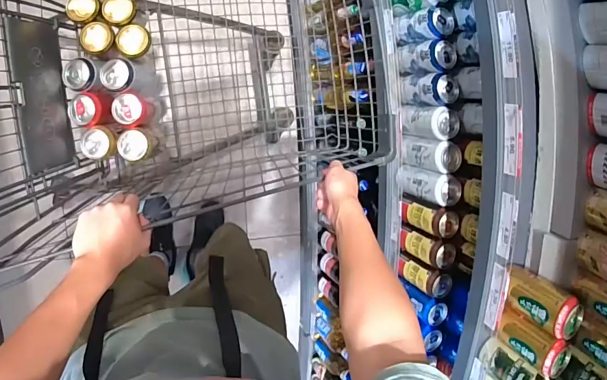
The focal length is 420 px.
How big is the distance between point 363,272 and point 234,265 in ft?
1.004

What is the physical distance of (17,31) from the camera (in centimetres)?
50.6

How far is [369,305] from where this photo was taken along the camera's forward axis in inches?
17.90

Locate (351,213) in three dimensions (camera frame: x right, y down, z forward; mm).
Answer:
(67, 31, 581)

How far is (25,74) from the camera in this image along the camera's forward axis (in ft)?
1.720

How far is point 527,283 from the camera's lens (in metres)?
0.599

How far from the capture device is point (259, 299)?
678 millimetres

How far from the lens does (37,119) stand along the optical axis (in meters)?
0.556

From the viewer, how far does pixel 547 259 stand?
610 millimetres

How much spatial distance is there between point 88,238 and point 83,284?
7.2cm

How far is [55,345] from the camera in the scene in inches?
14.04

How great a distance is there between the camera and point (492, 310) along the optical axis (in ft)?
2.146

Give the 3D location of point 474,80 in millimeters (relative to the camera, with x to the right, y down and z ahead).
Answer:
(359, -225, 792)

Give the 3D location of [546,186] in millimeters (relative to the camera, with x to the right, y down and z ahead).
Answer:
(417, -20, 623)

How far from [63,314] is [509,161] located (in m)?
0.655
